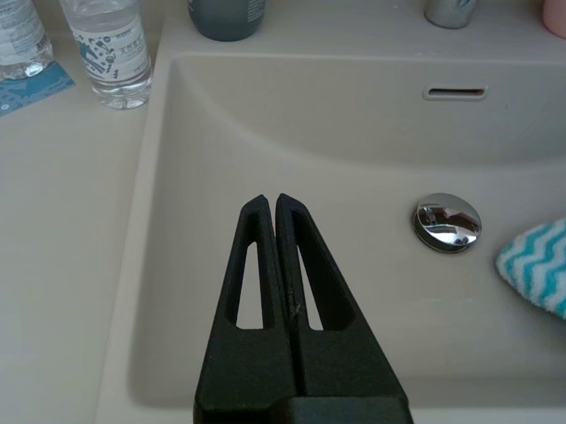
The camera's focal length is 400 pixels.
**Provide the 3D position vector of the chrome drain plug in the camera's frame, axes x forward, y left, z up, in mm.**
417, -226, 5

